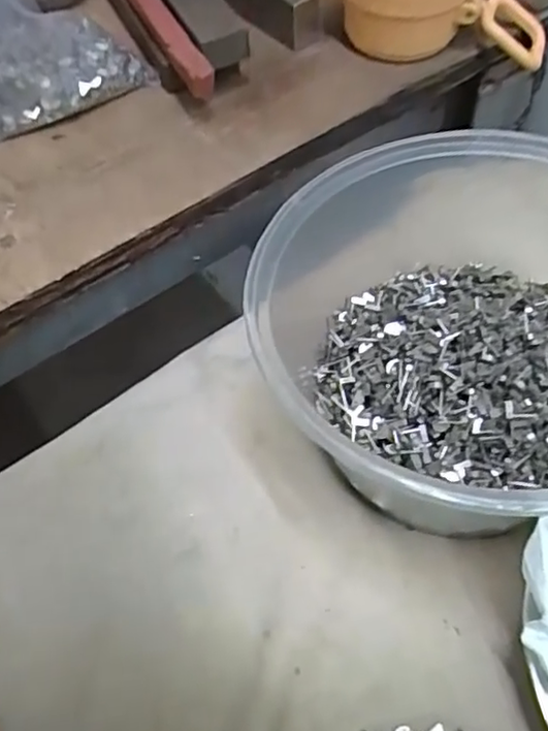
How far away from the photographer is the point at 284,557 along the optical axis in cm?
22.7

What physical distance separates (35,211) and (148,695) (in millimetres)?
209

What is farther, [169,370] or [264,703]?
[169,370]

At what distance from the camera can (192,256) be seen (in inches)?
13.68

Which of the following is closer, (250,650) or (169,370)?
(250,650)

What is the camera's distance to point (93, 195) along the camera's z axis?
30.5 cm

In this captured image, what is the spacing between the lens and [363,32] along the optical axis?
0.325 meters

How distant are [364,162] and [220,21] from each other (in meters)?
0.132

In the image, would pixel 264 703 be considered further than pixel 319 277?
No

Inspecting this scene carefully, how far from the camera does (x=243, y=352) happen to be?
28.5cm

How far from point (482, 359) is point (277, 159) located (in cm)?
13.7

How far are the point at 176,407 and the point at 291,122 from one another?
0.151 metres

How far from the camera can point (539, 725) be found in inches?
7.74

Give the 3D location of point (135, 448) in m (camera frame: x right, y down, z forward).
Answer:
(-0.054, 0.033, 0.261)

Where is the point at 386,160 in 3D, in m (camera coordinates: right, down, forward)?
(0.039, -0.072, 0.236)

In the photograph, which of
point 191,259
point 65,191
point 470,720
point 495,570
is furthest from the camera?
point 191,259

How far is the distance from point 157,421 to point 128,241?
8.0cm

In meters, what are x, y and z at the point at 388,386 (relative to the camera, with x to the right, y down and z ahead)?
(0.041, 0.008, 0.239)

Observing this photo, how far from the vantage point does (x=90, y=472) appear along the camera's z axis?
0.847ft

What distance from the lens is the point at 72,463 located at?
0.264 meters

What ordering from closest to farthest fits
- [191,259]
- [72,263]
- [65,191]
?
[72,263]
[65,191]
[191,259]

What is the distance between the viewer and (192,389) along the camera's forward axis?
0.275 m

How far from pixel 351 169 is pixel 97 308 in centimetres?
15.3
